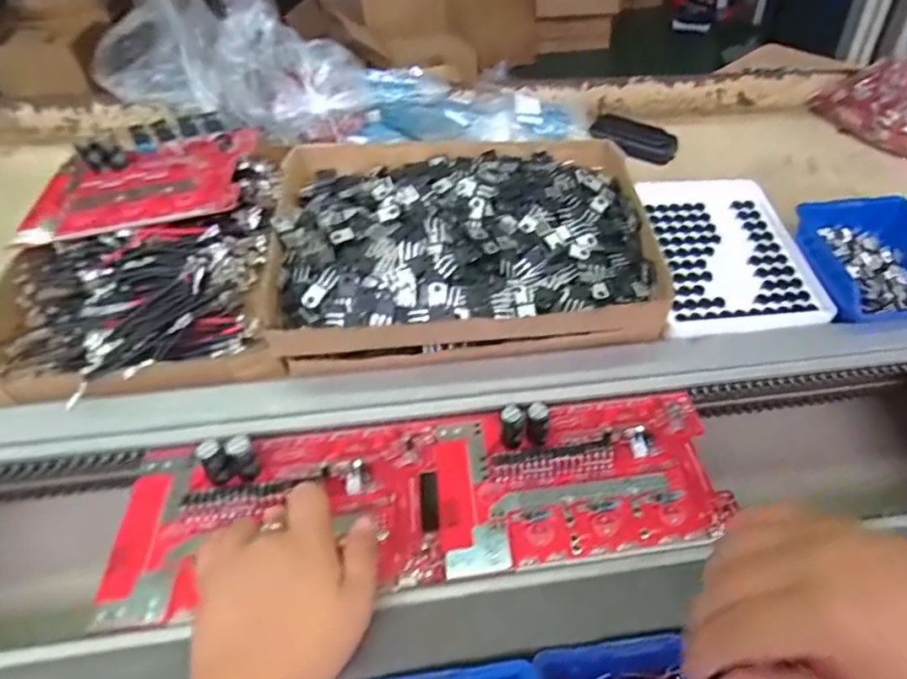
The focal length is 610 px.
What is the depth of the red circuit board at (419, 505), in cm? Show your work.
Opposite edges: (96, 590), (734, 497)
True size ≈ 43.3 cm
Size in pixels = sqrt((734 - 96)^2 + (590 - 497)^2) = 645 px
Depth = focal length * true size / size in pixels = 610 * 43.3 / 645 = 41.0 cm
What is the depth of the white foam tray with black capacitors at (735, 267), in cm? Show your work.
Opposite edges: (635, 185), (831, 319)
True size ≈ 22.8 cm
Size in pixels = sqrt((831 - 635)^2 + (319 - 185)^2) = 237 px
Depth = focal length * true size / size in pixels = 610 * 22.8 / 237 = 58.7 cm
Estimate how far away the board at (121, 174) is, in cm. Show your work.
Opposite edges: (14, 243), (259, 135)
True size ≈ 24.1 cm
Size in pixels = sqrt((259 - 14)^2 + (243 - 135)^2) = 268 px
Depth = focal length * true size / size in pixels = 610 * 24.1 / 268 = 54.9 cm
